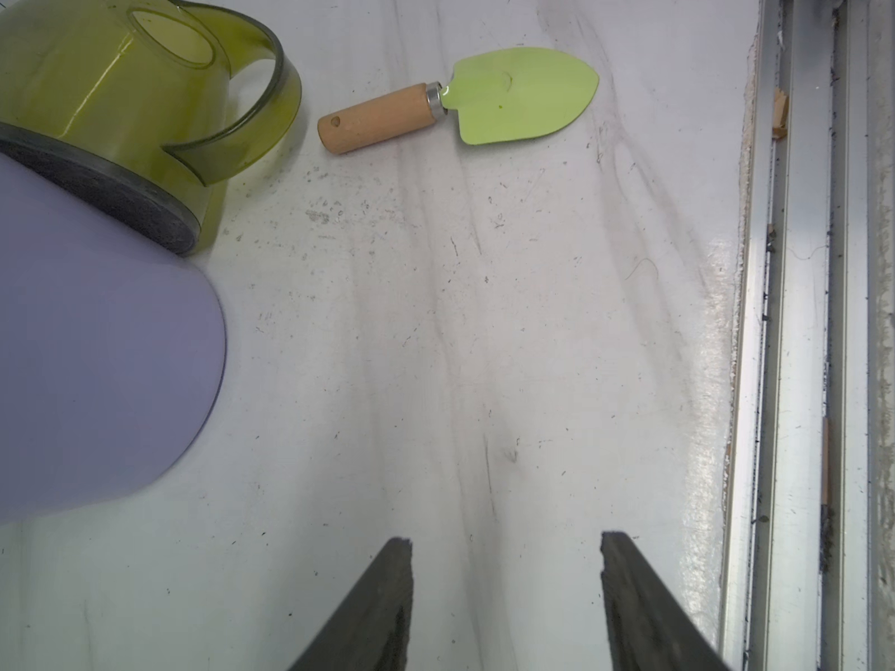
Q1. If a robot asked for the item further right, in the camera's view, chose wrongly, which did it take, the pale green trowel at column 517, row 96 or the olive watering can at column 84, row 88?
A1. the olive watering can

Q2. Seen from the camera, does reaching the olive watering can at column 84, row 88 from its right put the hand between the pale green trowel at column 517, row 96 and the olive watering can at column 84, row 88?
A2. yes

